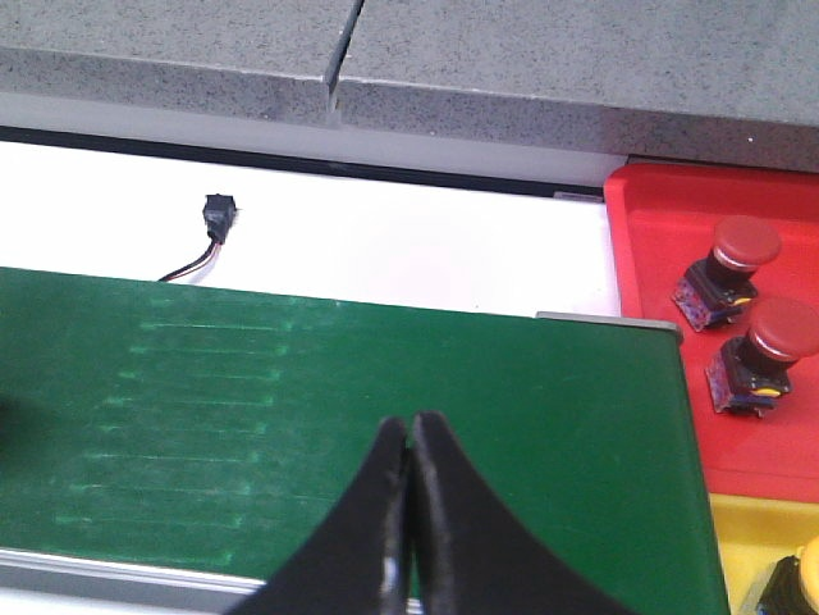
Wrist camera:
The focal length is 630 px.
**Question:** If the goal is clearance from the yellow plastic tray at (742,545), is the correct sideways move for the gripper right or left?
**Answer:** left

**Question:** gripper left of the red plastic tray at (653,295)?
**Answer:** yes

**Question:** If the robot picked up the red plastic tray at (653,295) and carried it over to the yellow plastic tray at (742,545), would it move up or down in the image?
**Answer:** down

